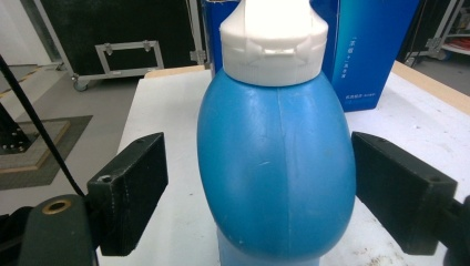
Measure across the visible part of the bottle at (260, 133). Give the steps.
True span ≈ 4.7 cm
Edges: (197, 133), (349, 133)
Apparent span = 349 - 197 = 152 px
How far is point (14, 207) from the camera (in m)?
1.02
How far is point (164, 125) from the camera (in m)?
0.36
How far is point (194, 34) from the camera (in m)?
1.61
